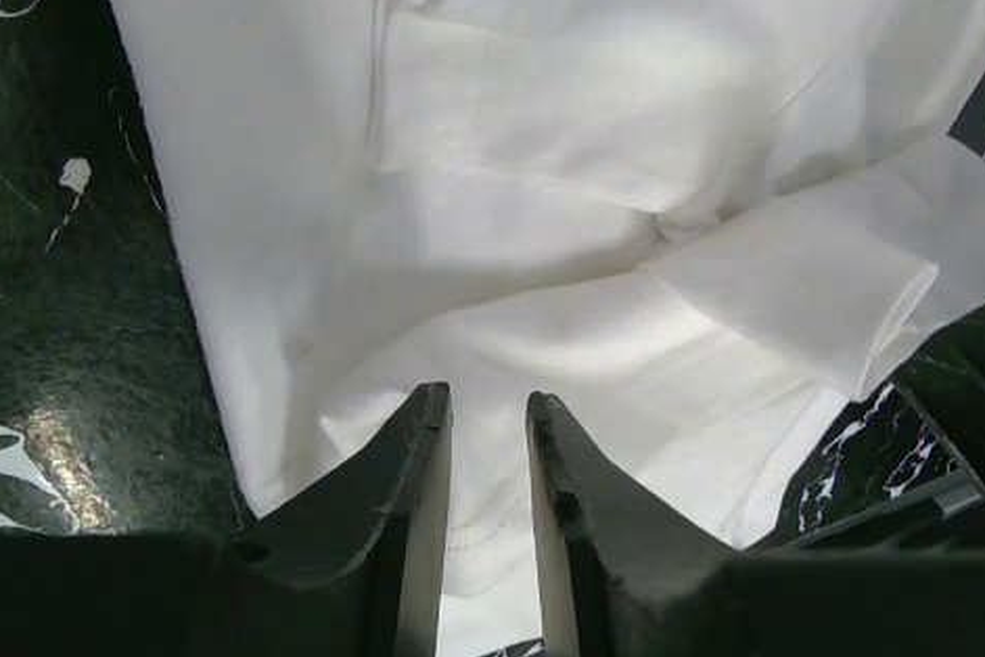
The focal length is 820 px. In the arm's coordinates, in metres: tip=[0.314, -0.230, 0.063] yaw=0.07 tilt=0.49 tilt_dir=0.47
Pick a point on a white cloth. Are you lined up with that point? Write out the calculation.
White cloth: at (471, 42)
Going straight down, the gripper lands at: (415, 290)
Offset right in the picture: about 0.013 m
Offset up in the picture: about 0.053 m
Picture right, in the arm's axes = (cos(yaw), sin(yaw)) = (cos(0.07), sin(0.07)) = (0.998, 0.070)
Picture up, in the arm's axes = (-sin(yaw), cos(yaw)) = (-0.070, 0.998)
Move = offset right * picture right + offset up * picture up = 0.013 * (0.998, 0.070) + 0.053 * (-0.070, 0.998) = (0.009, 0.054) m
Target = tip + move = (0.314, -0.230) + (0.009, 0.054) = (0.323, -0.176) m
Distance to move = sqrt(0.009^2 + 0.054^2) = 0.055 m
Lined up (within 0.02 m)? 0.055 >= 0.02, so no
